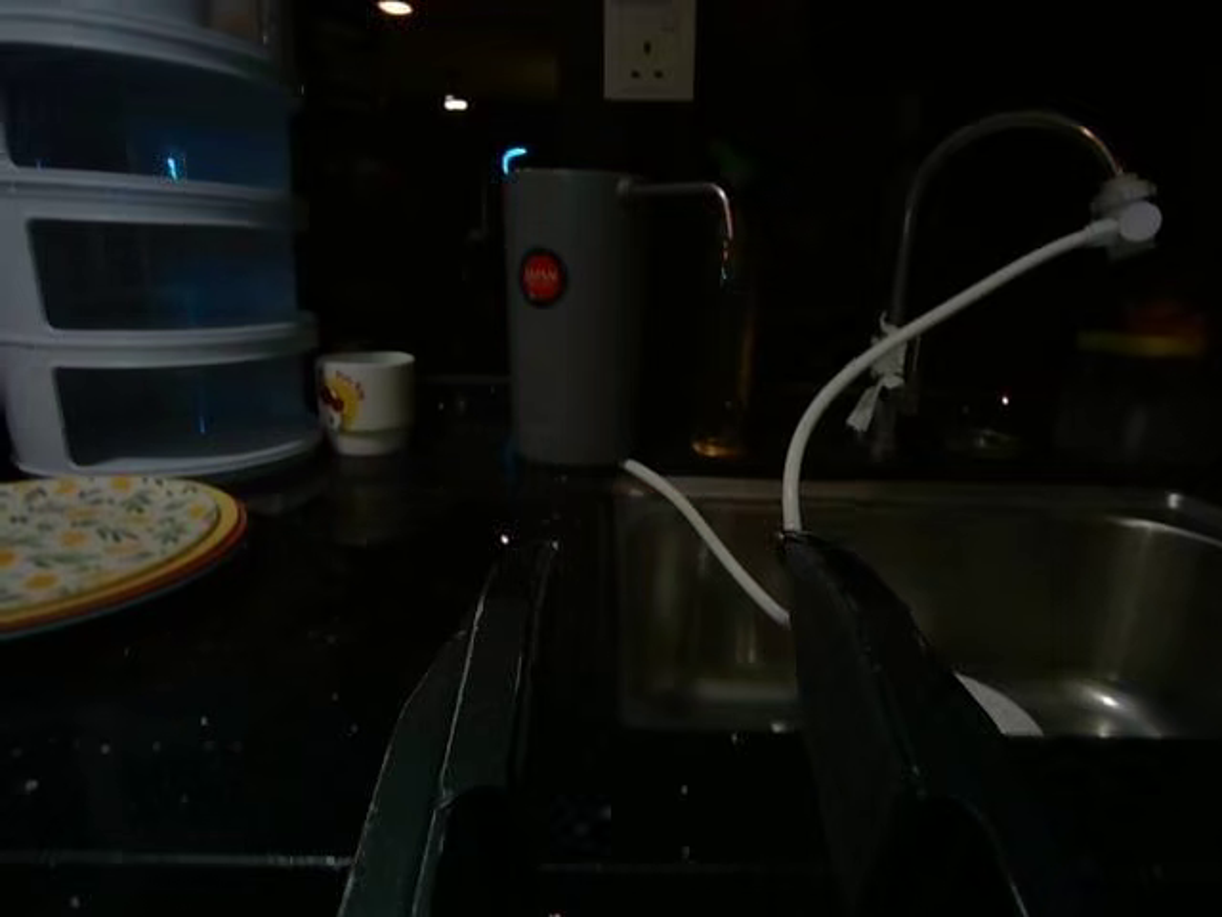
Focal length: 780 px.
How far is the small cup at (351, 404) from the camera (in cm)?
65.3
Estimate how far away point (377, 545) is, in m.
0.477
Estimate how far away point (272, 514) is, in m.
0.523
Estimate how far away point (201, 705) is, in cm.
30.6
